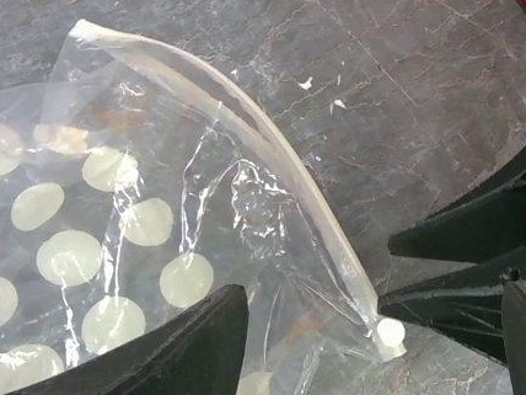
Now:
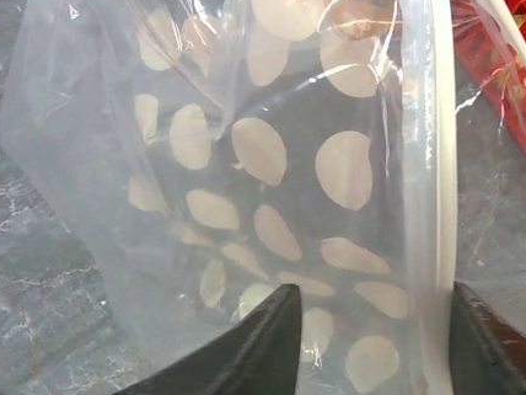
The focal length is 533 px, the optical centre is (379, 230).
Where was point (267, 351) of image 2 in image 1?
on the gripper
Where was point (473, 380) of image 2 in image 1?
on the gripper
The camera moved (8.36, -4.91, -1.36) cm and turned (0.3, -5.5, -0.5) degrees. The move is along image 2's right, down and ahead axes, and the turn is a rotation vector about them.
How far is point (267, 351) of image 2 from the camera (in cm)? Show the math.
In image 1: it moves with the camera, so can't triangulate
Depth ≈ 10.4 cm
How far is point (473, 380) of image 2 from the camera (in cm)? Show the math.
In image 1: it moves with the camera, so can't triangulate
Depth ≈ 10.8 cm
